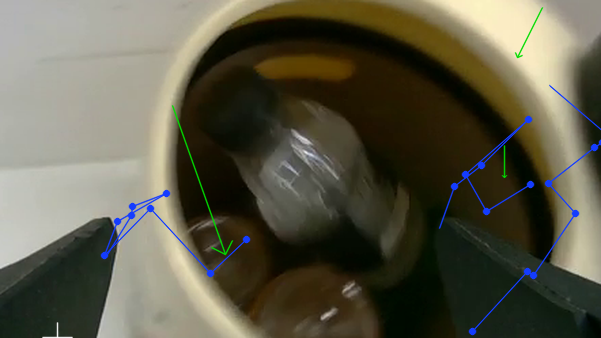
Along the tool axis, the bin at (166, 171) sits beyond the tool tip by 1.4in.
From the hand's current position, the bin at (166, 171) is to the left.
